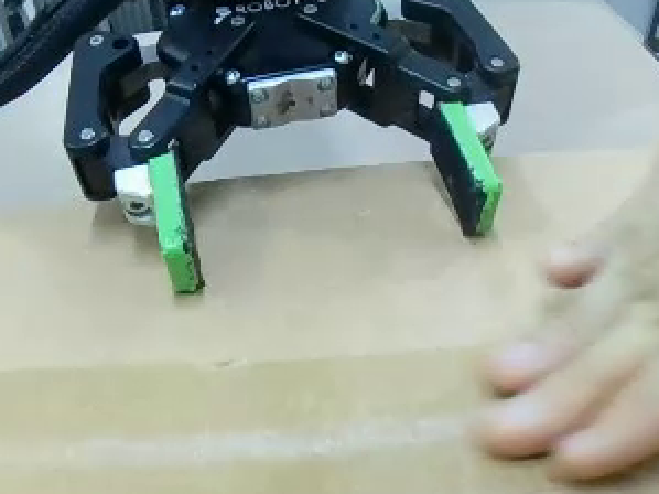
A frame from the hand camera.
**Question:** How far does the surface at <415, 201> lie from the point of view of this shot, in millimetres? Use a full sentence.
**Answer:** Looking through the camera, the surface at <415, 201> is about 279 millimetres away.

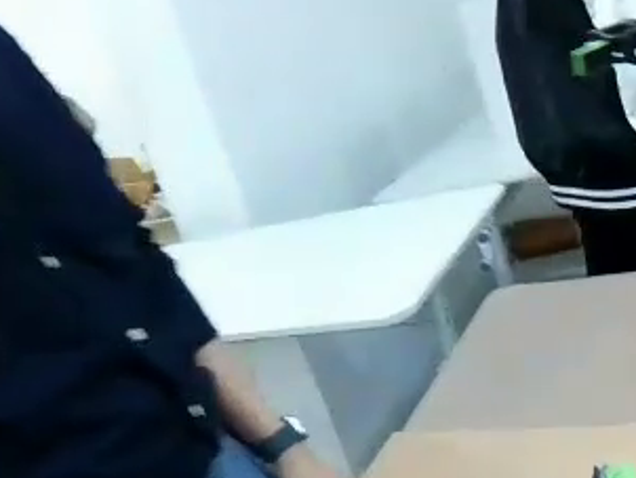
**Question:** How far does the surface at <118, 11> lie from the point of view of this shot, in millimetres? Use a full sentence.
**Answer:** Looking through the camera, the surface at <118, 11> is about 2011 millimetres away.

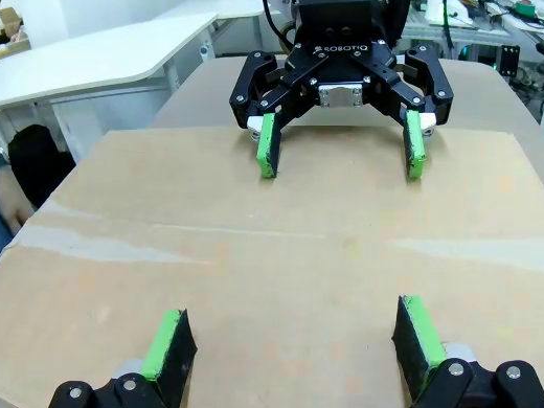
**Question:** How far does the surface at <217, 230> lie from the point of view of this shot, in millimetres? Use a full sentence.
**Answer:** Looking through the camera, the surface at <217, 230> is about 204 millimetres away.

